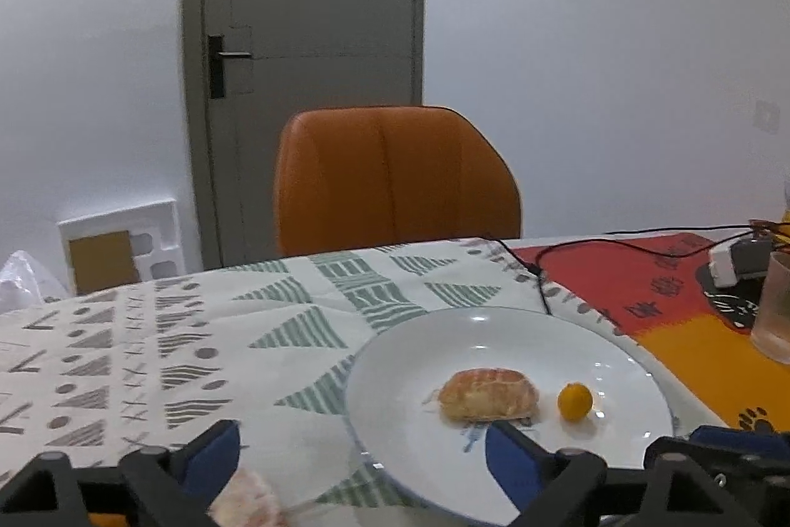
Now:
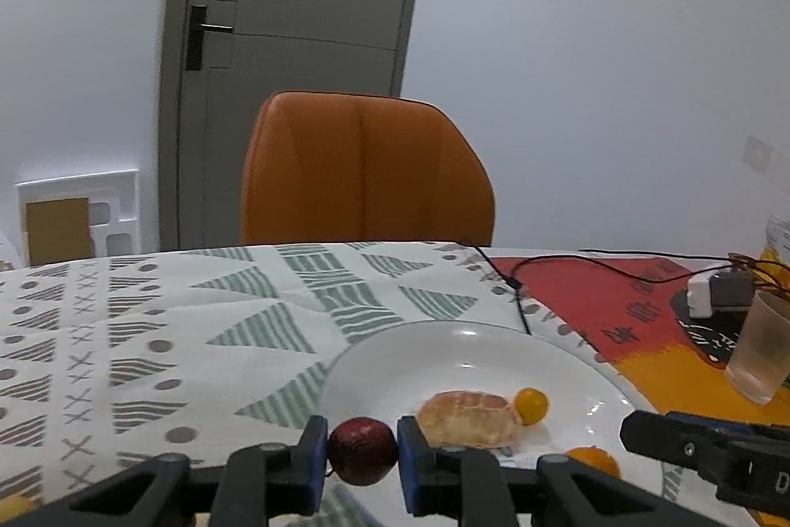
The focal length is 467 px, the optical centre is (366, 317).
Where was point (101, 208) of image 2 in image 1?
[143, 239]
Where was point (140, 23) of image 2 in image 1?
[159, 58]
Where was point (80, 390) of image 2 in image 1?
[135, 395]
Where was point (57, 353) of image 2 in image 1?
[112, 367]
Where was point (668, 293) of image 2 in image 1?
[693, 266]
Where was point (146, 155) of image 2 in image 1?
[181, 184]
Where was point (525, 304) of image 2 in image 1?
[546, 288]
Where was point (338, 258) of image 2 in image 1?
[368, 262]
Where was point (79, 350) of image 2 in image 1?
[132, 363]
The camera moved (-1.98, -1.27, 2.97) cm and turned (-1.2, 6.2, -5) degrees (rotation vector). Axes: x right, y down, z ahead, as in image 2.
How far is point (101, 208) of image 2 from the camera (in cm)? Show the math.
In image 1: (143, 239)
Lens distortion: too large to triangulate
Estimated depth ~ 140.3 cm
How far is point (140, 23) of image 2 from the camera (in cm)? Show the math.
In image 1: (159, 58)
Lens distortion: too large to triangulate
Estimated depth ~ 116.5 cm
